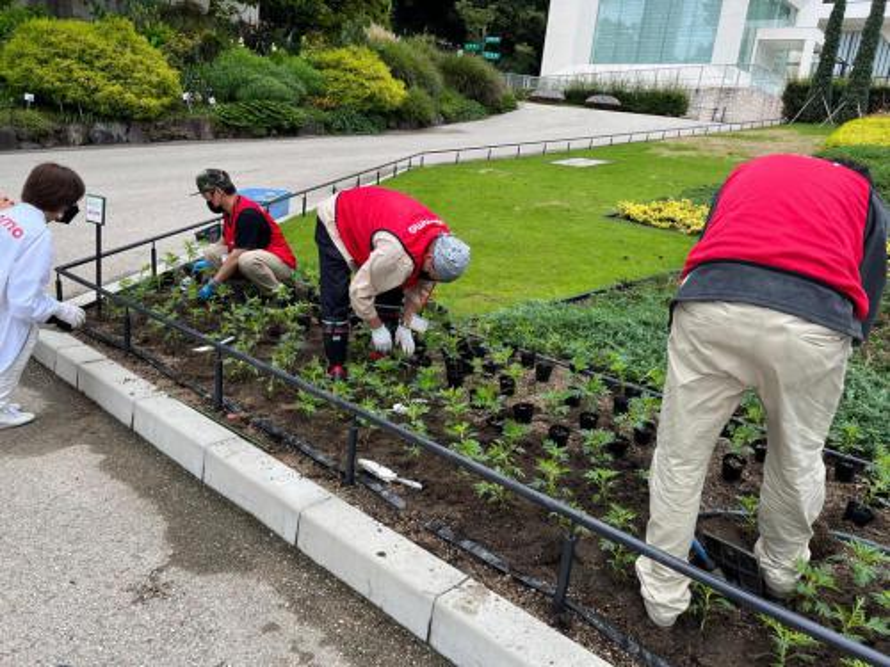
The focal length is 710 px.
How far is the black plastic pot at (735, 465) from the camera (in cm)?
358.5
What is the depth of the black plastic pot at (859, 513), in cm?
327.7
